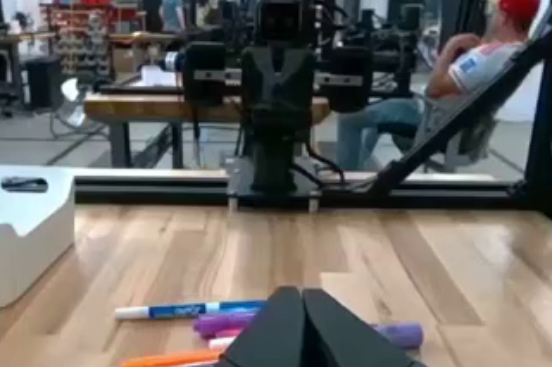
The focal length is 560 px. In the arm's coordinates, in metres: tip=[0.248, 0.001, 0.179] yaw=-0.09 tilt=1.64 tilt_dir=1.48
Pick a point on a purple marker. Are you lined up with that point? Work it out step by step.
Purple marker: pixel (213, 323)
Where the gripper would land if lowered straight down: below the image
Gap right in the image ≈ -0.046 m
Gap up in the image ≈ 0.312 m
Image right, in the arm's axes = (cos(yaw), sin(yaw)) = (cos(-0.09), sin(-0.09)) = (0.996, -0.090)
Image up, in the arm's axes = (-sin(yaw), cos(yaw)) = (0.090, 0.996)
Move = gap right * image right + gap up * image up = -0.046 * (0.996, -0.090) + 0.312 * (0.090, 0.996) = (-0.018, 0.315) m
New position = tip + move = (0.248, 0.001) + (-0.018, 0.315) = (0.230, 0.316) m
Distance to move = sqrt((-0.018)^2 + 0.315^2) = 0.316 m
Lined up (within 0.02 m)? 0.316 >= 0.02, so no
